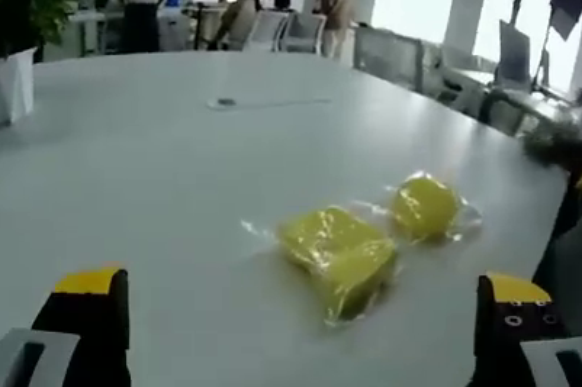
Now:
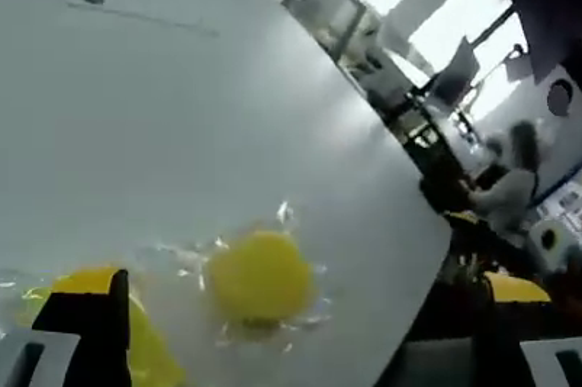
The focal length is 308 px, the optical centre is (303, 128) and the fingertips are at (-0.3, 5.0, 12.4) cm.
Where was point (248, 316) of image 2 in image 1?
[423, 233]
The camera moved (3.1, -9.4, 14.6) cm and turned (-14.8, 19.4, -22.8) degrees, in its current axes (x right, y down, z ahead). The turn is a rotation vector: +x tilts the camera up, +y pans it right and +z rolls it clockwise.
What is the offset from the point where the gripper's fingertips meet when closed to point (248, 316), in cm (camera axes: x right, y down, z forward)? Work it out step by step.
In image 1: (423, 233)
Lens distortion: too large to triangulate
Depth by eye ≈ 20.5 cm
Right of the camera ≈ -4.2 cm
Down from the camera ≈ 14.7 cm
Offset = (right, down, depth) - fingertips = (-4.2, 14.7, 20.5) - (-0.3, 5.0, 12.4) = (-3.9, 9.7, 8.1) cm
Would the fingertips close on that exact spot? no
